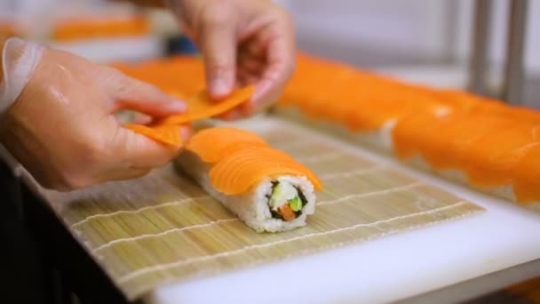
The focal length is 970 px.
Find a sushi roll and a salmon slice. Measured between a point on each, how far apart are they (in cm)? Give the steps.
Sushi roll: pixel (251, 179), depth ≈ 57.9 cm
Salmon slice: pixel (192, 115), depth ≈ 66.9 cm
Offset in the image plane ≈ 6.0 cm
Depth offset = 66.9 - 57.9 = 9.0 cm
Straight-line distance = √(offset in the image plane² + depth offset²) = √(6.0² + 9.0²) = 10.8 cm
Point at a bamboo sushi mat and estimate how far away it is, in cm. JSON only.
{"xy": [220, 242], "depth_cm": 57.1}
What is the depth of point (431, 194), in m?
0.65
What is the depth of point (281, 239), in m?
0.58
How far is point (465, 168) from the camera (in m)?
0.67
